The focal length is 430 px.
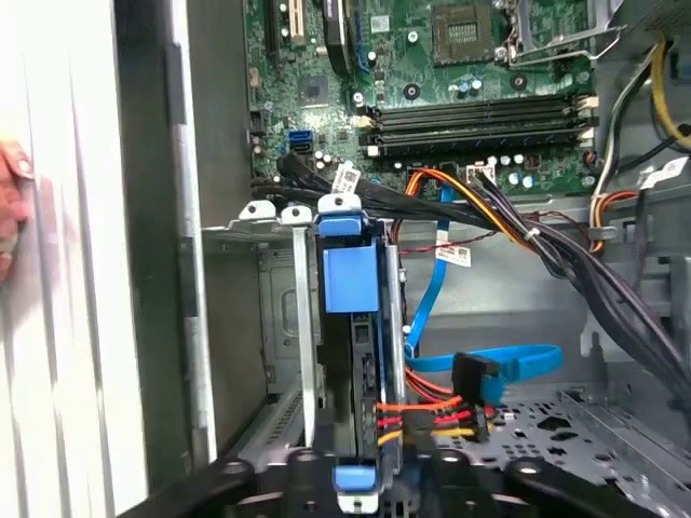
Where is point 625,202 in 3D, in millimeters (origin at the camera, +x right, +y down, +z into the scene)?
(171, -37, 257)

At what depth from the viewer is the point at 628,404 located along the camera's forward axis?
0.282m

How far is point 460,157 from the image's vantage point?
0.982 ft

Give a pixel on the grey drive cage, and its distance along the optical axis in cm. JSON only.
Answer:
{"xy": [283, 325], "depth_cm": 33.4}

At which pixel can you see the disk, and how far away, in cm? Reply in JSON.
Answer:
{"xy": [362, 368], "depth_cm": 17.9}

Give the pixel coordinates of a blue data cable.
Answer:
[507,362]

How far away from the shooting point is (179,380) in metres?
0.166

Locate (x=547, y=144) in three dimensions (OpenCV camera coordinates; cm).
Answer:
(14.4, -8.4, 29.9)

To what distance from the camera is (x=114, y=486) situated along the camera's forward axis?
0.358 metres

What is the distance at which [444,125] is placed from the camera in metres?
0.298

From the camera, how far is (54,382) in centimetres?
36.1

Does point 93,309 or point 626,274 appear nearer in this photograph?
point 626,274

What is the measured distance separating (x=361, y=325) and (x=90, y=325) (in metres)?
0.284

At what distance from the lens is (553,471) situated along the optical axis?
0.109m

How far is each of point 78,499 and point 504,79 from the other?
480 mm

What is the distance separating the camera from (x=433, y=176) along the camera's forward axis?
27.2 cm

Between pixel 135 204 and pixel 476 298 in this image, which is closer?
pixel 135 204

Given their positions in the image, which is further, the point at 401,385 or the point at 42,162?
the point at 42,162

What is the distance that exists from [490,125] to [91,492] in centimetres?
43.5

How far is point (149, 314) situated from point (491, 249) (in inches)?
9.70
